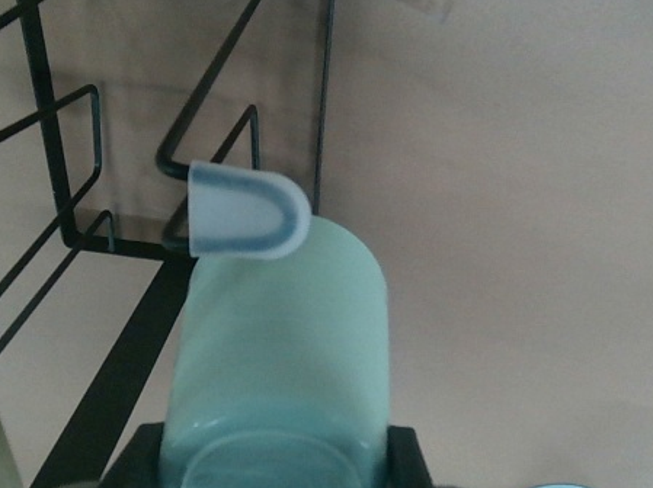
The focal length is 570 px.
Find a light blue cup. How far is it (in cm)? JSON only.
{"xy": [274, 442], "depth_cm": 12.8}
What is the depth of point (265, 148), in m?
0.27
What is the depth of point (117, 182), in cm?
28.3
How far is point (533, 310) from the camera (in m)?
0.30
